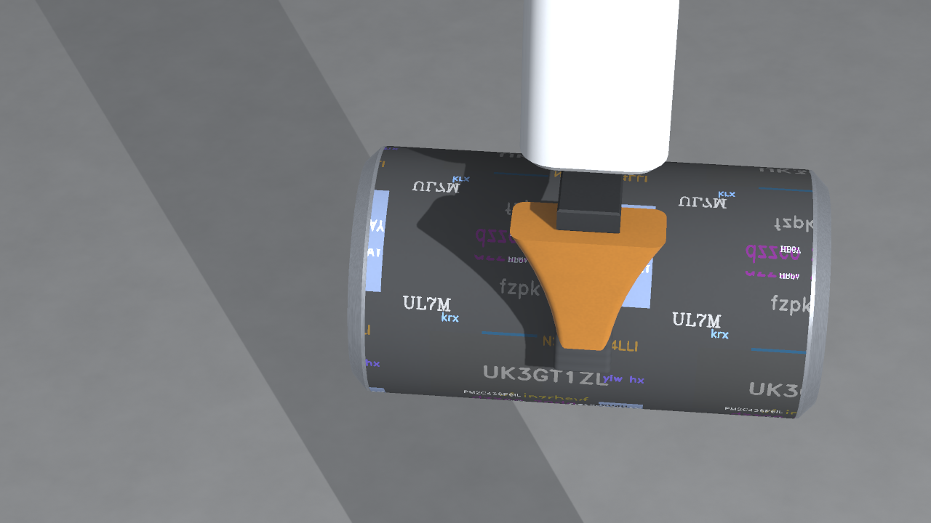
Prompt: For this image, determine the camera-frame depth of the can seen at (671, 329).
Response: Roughly 0.572 meters from the viewpoint.

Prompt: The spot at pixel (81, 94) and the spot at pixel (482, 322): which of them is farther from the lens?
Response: The farther one is the spot at pixel (81, 94).

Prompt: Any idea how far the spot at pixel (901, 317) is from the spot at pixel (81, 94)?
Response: That's roughly 1.125 meters.

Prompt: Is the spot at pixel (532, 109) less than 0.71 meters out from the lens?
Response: yep

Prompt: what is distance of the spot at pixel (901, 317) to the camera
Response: Its depth is about 2.461 meters.

